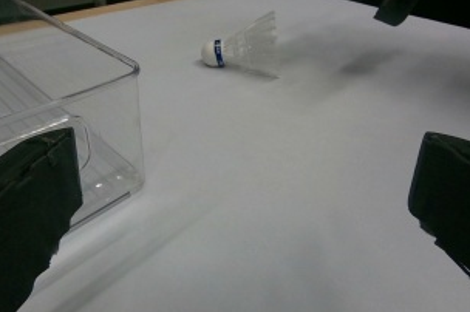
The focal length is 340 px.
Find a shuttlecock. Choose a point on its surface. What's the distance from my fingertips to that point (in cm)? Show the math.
Where the fingertips would meet: at (242, 152), depth ≈ 11.4 cm
Shuttlecock: at (241, 44), depth ≈ 34.8 cm
Ahead = object depth - fingertip depth = 34.8 - 11.4 = 23.4 cm
Right of the fingertips ≈ 2.0 cm
Down from the fingertips ≈ -9.7 cm
Total distance = sqrt(ahead^2 + right^2 + down^2) = sqrt(23.4^2 + 2.0^2 + (-9.7)^2) = 25.4 cm
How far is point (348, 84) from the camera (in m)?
0.341
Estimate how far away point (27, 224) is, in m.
0.067
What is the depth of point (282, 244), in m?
0.180
